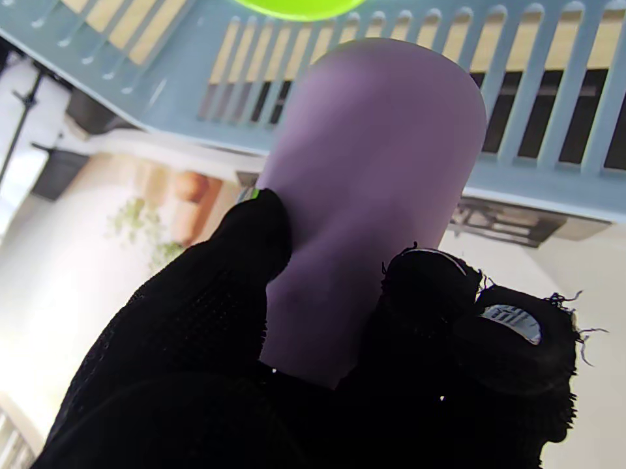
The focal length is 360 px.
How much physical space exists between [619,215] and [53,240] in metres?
0.897

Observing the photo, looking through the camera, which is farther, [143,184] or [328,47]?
[143,184]

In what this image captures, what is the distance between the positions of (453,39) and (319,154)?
213mm

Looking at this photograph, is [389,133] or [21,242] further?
[21,242]

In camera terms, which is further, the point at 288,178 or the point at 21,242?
the point at 21,242

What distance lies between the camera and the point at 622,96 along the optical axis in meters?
0.207

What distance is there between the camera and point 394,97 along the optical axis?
116 millimetres

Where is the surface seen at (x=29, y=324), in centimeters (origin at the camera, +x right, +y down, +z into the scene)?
(-59.3, 18.7, 67.9)

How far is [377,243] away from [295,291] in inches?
1.21

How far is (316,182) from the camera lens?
116mm

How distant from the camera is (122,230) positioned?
0.673 meters

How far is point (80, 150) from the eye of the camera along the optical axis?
2.710 ft

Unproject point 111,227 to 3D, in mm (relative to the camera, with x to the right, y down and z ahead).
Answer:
(-406, -14, 680)

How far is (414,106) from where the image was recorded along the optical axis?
117 millimetres

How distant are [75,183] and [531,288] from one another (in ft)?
2.845

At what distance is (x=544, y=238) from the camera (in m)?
0.371

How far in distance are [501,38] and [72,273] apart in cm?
77.9

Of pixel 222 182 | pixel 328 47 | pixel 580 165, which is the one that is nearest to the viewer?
pixel 580 165

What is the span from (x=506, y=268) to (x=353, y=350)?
312mm

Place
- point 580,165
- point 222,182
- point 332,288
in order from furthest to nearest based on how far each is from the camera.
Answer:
1. point 222,182
2. point 580,165
3. point 332,288

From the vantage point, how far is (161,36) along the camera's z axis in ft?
1.038

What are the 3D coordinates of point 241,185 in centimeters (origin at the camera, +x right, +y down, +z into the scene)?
(-12.7, -8.7, 62.1)

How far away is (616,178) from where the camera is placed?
200 mm
